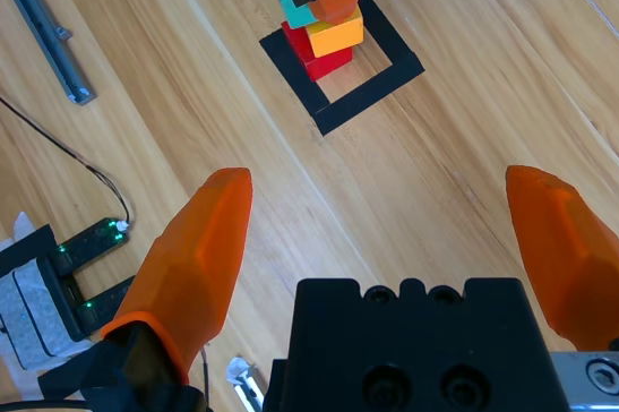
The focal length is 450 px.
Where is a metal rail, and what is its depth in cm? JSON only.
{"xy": [44, 19], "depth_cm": 37.5}
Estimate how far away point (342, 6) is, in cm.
24.5
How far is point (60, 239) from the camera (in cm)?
35.8
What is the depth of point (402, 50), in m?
0.38
